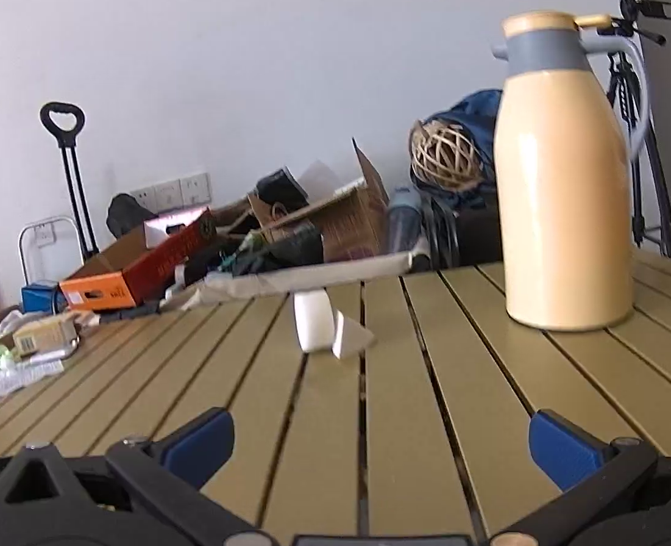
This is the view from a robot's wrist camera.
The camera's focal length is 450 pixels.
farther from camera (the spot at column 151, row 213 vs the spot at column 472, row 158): the spot at column 151, row 213
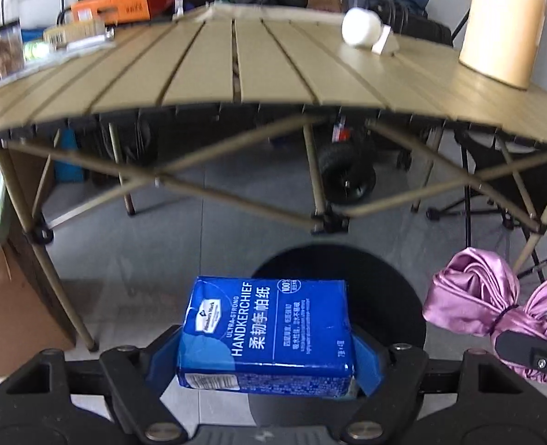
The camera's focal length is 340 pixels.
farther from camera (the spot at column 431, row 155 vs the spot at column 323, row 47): the spot at column 323, row 47
